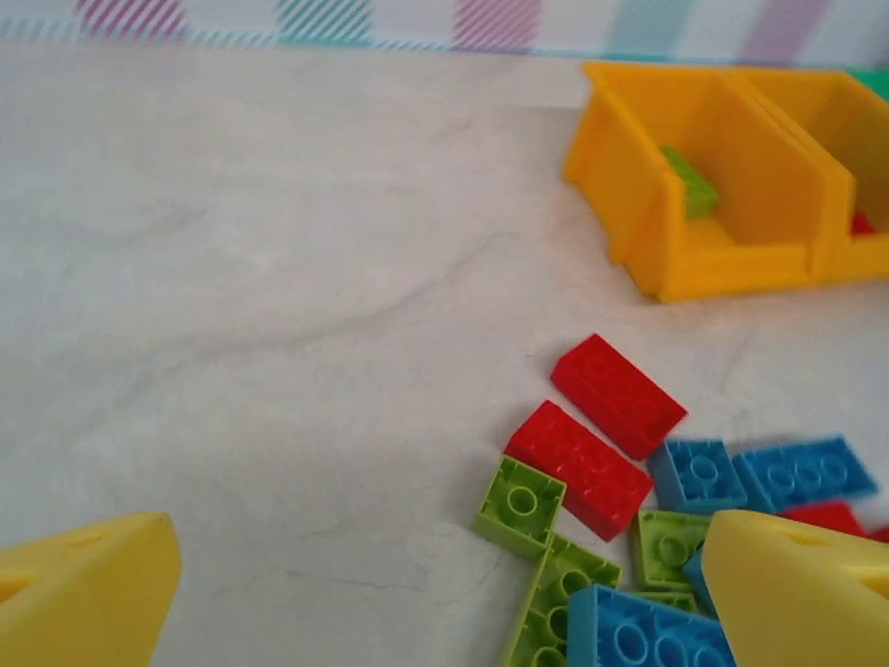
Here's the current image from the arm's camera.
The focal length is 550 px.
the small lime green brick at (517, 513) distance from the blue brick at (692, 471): 89 mm
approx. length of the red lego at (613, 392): 62 mm
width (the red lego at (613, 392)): 36 mm
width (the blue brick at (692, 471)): 38 mm
